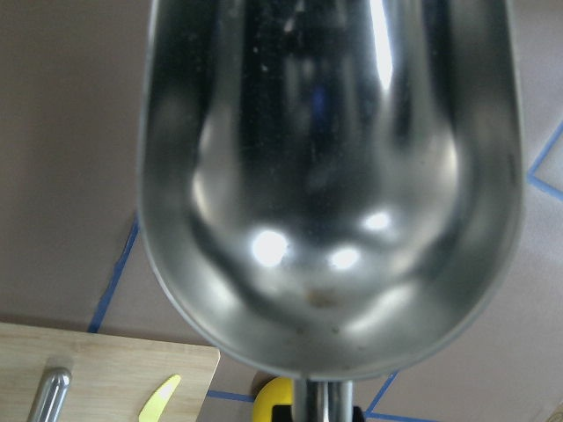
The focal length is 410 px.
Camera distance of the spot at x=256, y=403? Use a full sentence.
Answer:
Along the camera's viewing axis, the spot at x=256, y=403 is 0.496 metres out.
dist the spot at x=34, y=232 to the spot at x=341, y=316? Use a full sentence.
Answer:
The Euclidean distance from the spot at x=34, y=232 to the spot at x=341, y=316 measures 0.329 metres.
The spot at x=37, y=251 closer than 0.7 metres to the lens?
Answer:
Yes.
